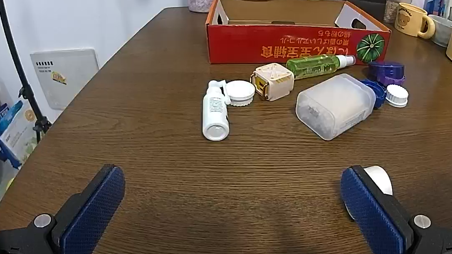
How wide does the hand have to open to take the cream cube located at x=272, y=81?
5.5 cm.
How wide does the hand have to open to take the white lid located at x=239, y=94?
3.6 cm.
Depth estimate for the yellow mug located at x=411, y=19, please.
56.7 cm.
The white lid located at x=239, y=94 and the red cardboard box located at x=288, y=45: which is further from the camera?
The red cardboard box.
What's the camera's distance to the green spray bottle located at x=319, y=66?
37.5 cm.
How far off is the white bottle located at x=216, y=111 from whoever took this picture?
27.9 cm.
